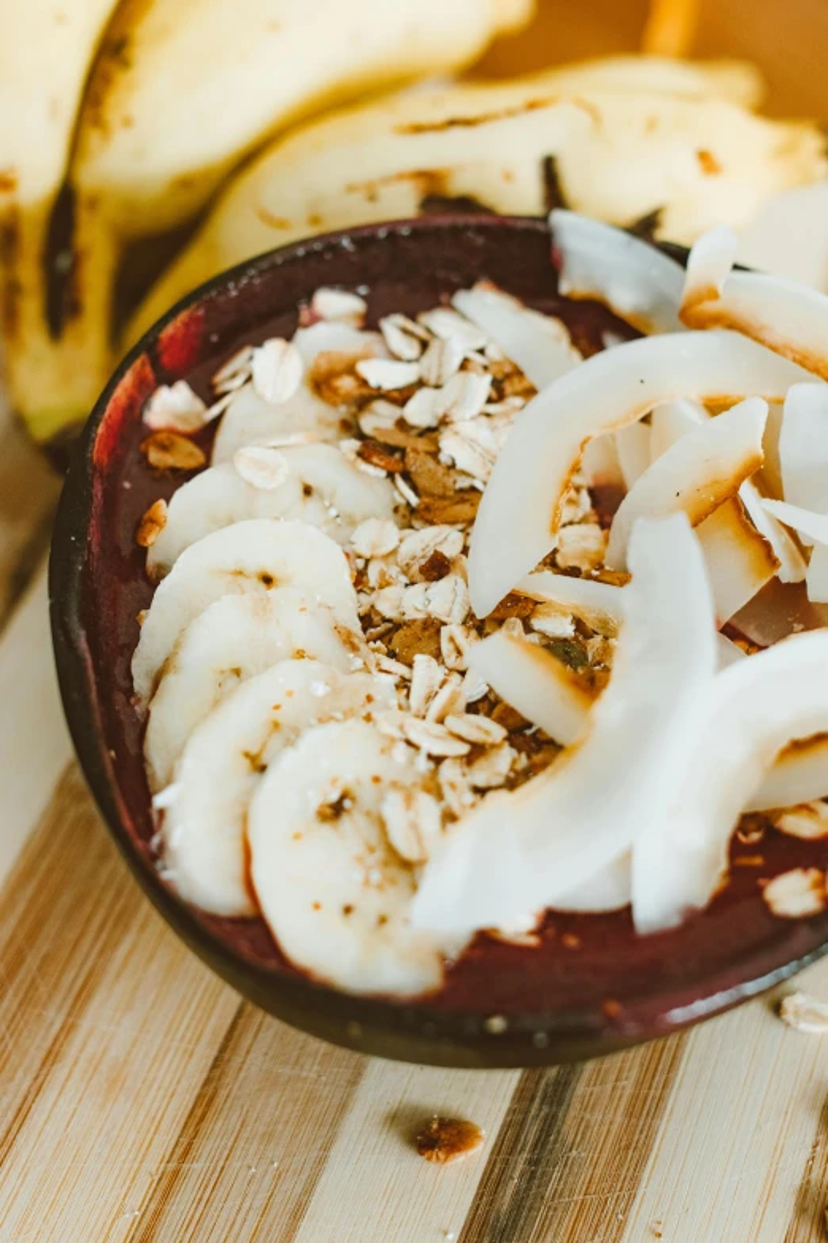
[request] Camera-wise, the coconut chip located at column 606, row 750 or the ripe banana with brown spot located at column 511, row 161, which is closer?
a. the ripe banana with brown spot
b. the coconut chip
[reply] b. the coconut chip
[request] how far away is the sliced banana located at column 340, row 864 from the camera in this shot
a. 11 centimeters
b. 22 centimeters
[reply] b. 22 centimeters
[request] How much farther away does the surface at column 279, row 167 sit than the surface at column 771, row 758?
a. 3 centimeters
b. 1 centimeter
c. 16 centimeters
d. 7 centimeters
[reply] d. 7 centimeters
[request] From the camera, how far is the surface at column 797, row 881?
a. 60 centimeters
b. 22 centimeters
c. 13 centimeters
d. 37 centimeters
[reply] b. 22 centimeters
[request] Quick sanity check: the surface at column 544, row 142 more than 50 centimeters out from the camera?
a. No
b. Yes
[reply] a. No
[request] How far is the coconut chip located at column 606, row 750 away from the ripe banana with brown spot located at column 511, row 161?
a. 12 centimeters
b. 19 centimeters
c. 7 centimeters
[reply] a. 12 centimeters
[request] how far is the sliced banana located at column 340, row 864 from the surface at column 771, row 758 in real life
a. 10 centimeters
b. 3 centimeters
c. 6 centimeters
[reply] c. 6 centimeters
